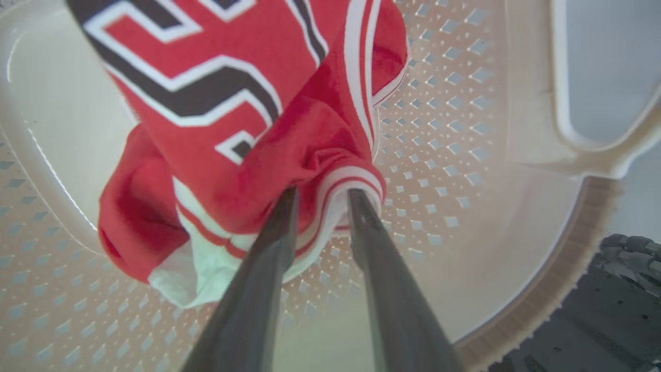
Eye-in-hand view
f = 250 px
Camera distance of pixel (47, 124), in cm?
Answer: 16.7cm
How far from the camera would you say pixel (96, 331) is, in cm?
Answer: 13.8cm
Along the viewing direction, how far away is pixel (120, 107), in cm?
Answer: 19.0cm
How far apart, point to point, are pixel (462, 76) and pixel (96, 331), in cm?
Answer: 25.5cm
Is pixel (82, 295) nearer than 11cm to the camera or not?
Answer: no
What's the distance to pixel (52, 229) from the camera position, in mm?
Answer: 161mm
